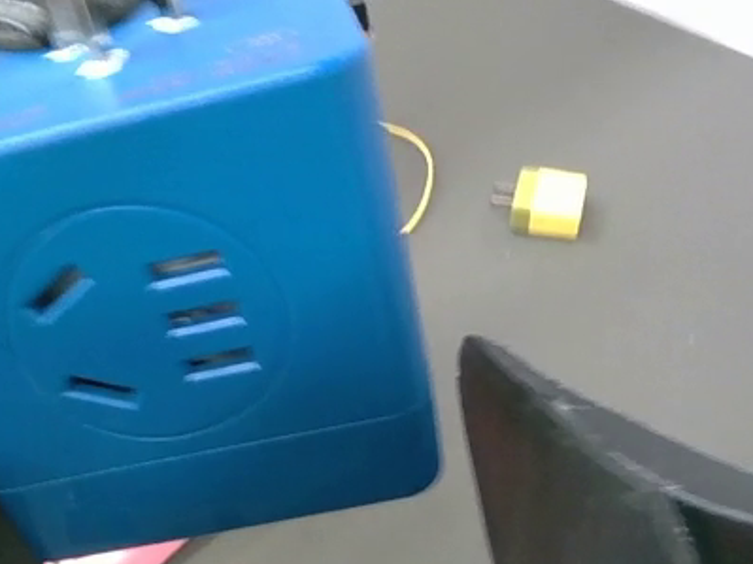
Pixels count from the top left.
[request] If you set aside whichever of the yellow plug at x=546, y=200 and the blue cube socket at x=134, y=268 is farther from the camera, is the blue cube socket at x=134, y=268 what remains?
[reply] yes
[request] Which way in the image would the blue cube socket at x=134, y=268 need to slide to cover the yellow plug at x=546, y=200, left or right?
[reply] right
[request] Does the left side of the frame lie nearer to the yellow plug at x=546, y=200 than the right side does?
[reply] no
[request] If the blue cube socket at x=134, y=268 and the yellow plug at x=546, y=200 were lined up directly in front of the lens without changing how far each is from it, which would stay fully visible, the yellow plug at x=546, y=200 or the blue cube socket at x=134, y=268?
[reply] the blue cube socket
